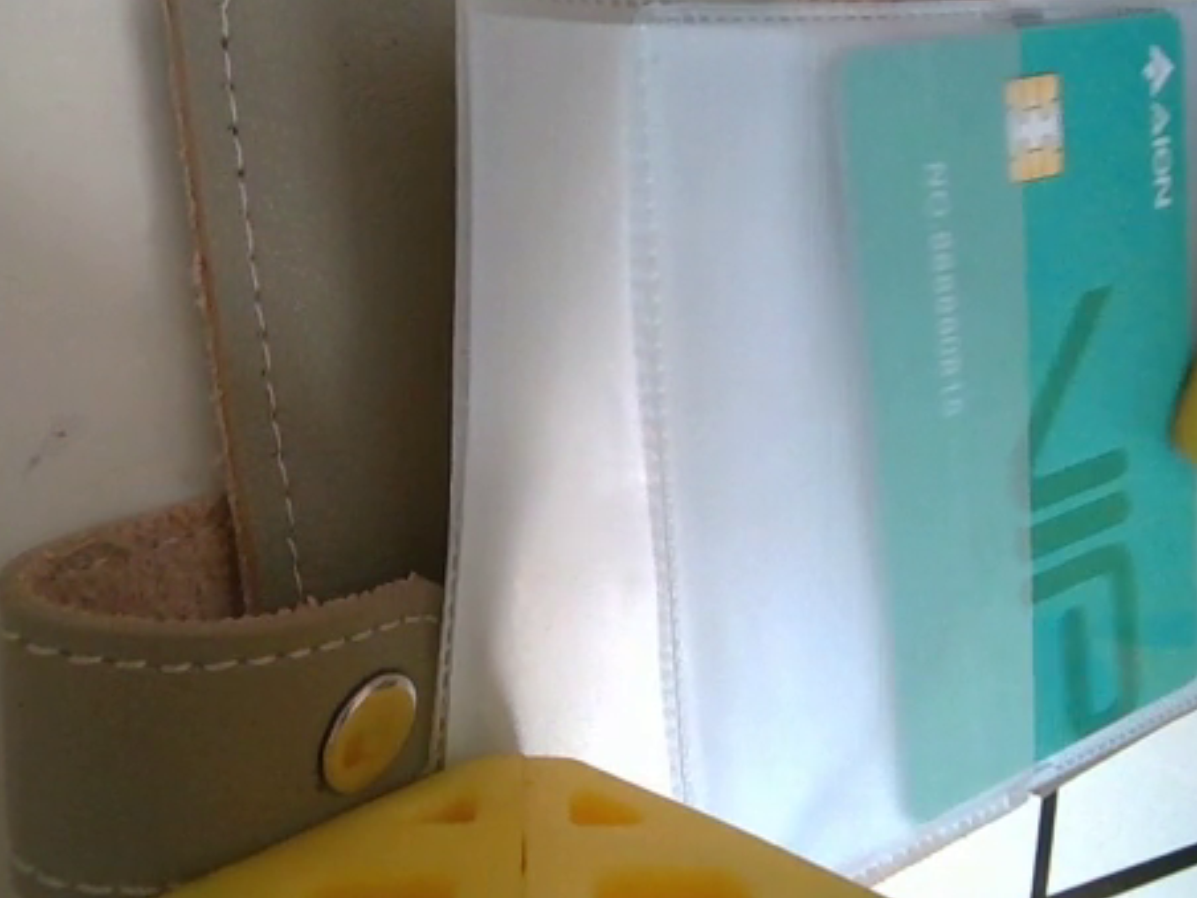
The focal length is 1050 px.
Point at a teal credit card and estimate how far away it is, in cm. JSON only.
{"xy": [1010, 157], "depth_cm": 11.2}
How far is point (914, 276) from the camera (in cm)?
10.7
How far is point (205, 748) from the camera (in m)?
0.07
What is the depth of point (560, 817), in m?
0.08
